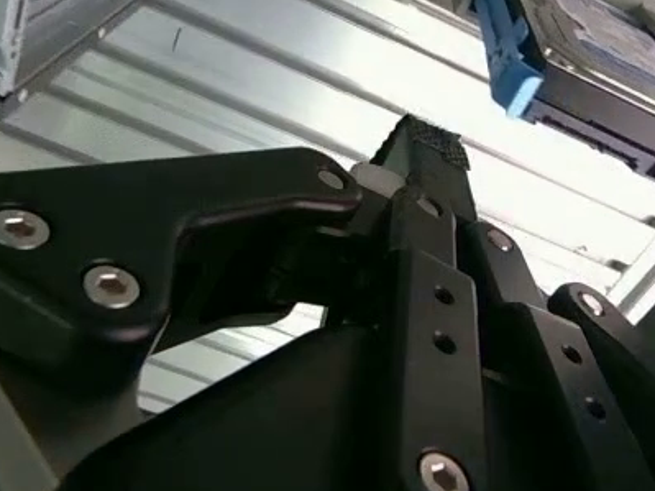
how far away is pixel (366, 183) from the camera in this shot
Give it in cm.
13.2cm
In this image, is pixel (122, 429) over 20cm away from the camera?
no
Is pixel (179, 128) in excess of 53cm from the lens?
no
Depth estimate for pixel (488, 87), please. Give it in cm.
36.4cm
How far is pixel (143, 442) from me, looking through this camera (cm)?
6.7cm
